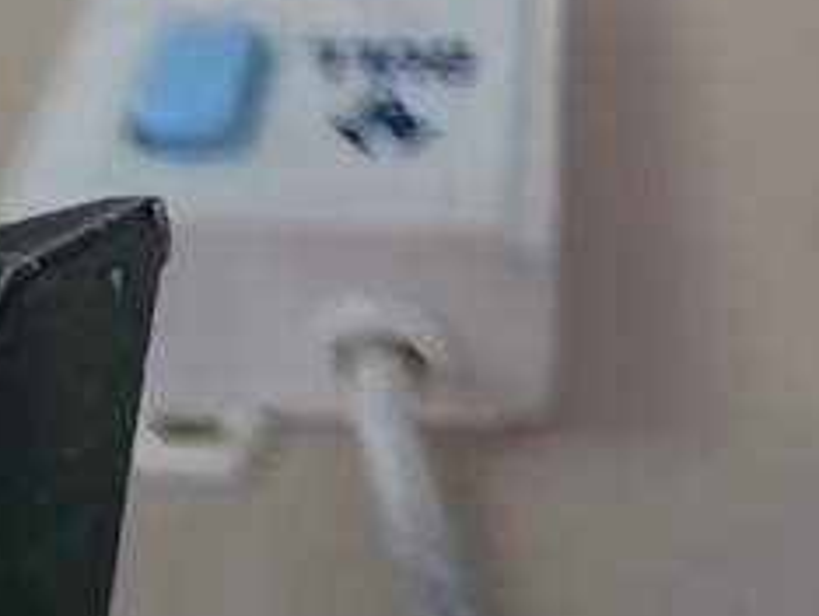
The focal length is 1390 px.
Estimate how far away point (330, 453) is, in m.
0.165
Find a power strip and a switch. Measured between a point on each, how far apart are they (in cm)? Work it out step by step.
Power strip: pixel (313, 57), depth ≈ 16.4 cm
Switch: pixel (204, 68), depth ≈ 15.9 cm
Gap in the image plane ≈ 1.2 cm
Depth gap = 16.4 - 15.9 = 0.5 cm
Total distance = sqrt(gap in the image plane^2 + depth gap^2) = sqrt(1.2^2 + 0.5^2) = 1.3 cm
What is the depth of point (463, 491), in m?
0.162
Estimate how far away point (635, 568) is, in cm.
15.5
